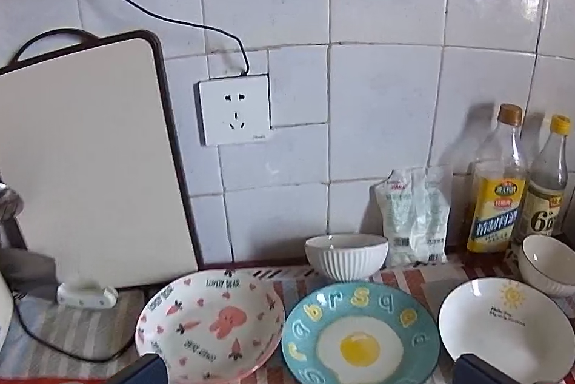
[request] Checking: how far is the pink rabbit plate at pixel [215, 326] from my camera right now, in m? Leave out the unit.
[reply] 0.604
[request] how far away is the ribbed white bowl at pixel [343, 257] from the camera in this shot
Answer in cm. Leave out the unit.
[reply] 62.0
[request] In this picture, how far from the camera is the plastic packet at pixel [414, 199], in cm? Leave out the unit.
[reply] 65.8
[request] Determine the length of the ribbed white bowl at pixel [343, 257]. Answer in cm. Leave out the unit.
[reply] 11.0
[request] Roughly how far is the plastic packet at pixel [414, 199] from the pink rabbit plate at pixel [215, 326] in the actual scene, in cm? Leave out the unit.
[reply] 34.1
